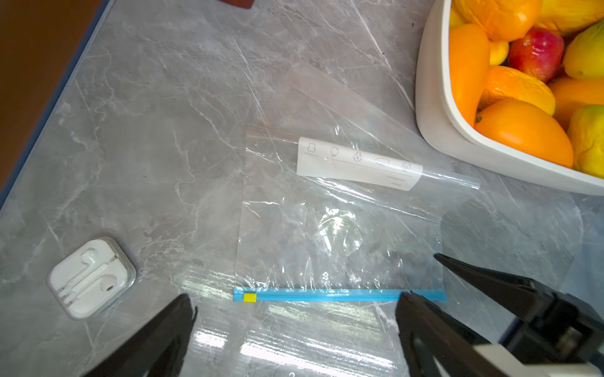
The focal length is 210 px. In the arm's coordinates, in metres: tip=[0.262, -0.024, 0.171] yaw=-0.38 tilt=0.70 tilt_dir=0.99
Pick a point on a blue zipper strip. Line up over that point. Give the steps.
Blue zipper strip: pixel (265, 293)
Going straight down, the gripper lands at: (274, 261)
Offset right in the image ≈ -0.009 m
Offset up in the image ≈ -0.034 m
Image right, in the arm's axes = (cos(yaw), sin(yaw)) = (cos(-0.38), sin(-0.38)) = (0.929, -0.371)
Image up, in the arm's axes = (-sin(yaw), cos(yaw)) = (0.371, 0.929)
Move = offset right * image right + offset up * image up = -0.009 * (0.929, -0.371) + (-0.034) * (0.371, 0.929) = (-0.021, -0.028) m
Goal = tip + move = (0.262, -0.024) + (-0.021, -0.028) = (0.241, -0.052) m
Distance to move = sqrt((-0.021)^2 + (-0.028)^2) = 0.035 m
Lined up before moving (within 0.02 m)? 0.035 >= 0.02, so no
